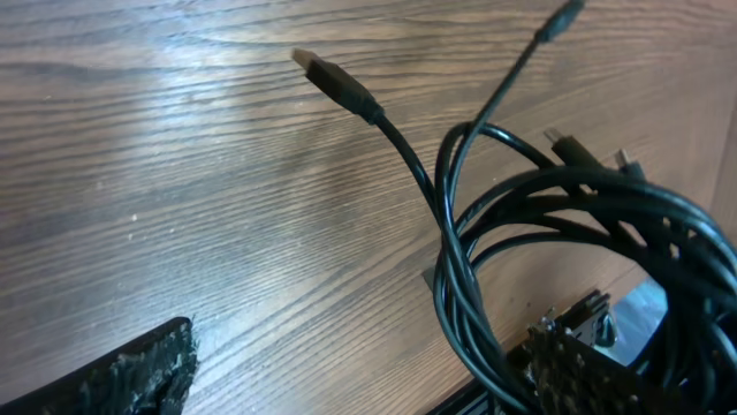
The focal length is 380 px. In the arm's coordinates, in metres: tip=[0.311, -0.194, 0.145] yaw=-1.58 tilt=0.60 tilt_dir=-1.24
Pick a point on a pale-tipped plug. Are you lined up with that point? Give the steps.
Pale-tipped plug: at (308, 58)
Going straight down, the gripper lands at: (225, 204)
Error right in the picture: about 0.054 m
Error up in the picture: about 0.085 m
Picture right, in the arm's axes = (cos(yaw), sin(yaw)) = (cos(-1.58), sin(-1.58)) = (-0.009, -1.000)
Picture up, in the arm's axes = (-sin(yaw), cos(yaw)) = (1.000, -0.009)
Move = error right * picture right + error up * picture up = 0.054 * (-0.009, -1.000) + 0.085 * (1.000, -0.009) = (0.085, -0.055) m
Goal = tip + move = (0.311, -0.194) + (0.085, -0.055) = (0.396, -0.249) m
Distance to move = sqrt(0.085^2 + (-0.055)^2) = 0.101 m
Lined up (within 0.02 m)? 0.101 >= 0.02, so no
